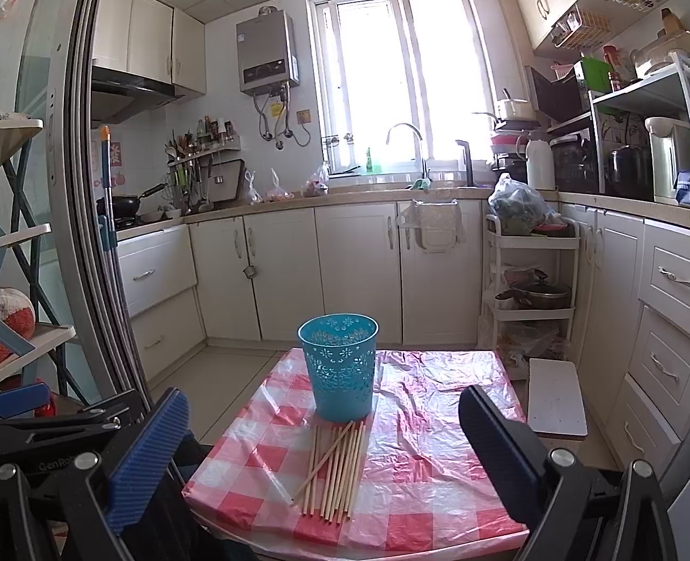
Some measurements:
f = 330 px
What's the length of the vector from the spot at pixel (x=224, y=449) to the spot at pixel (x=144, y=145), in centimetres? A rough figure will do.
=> Close to 219 centimetres.
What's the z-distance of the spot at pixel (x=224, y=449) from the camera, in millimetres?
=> It's 449 millimetres away.
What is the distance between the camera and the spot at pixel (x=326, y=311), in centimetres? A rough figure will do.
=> Approximately 158 centimetres.
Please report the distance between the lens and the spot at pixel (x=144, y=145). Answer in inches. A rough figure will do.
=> I'd estimate 72 inches.
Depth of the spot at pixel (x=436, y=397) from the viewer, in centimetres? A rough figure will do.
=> About 57 centimetres from the camera.
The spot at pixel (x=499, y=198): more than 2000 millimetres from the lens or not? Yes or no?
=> No.
